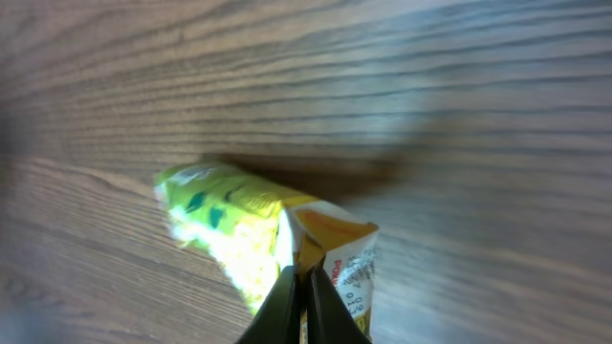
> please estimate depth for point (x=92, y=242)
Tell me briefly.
Around 11.3 inches.
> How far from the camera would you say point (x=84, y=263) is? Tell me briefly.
11.9 inches from the camera.
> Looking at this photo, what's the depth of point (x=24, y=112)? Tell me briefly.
Estimated at 10.6 inches.
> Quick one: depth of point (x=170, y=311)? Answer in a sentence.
I'd say 10.7 inches.
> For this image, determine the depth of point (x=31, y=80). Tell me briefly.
Depth: 10.0 inches.
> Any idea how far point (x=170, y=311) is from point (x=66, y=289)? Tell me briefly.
Approximately 5.9 inches.
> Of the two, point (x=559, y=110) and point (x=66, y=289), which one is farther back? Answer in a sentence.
I think point (x=66, y=289).
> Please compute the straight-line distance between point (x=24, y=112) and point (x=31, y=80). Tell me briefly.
Roughly 1.3 inches.
